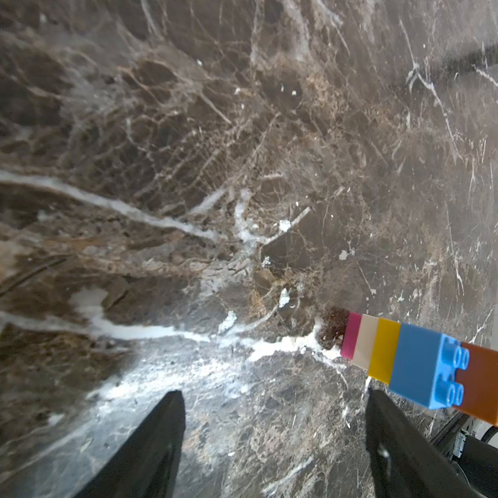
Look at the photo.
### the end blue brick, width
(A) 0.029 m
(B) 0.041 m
A

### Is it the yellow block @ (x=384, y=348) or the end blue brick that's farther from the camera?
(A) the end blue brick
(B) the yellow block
B

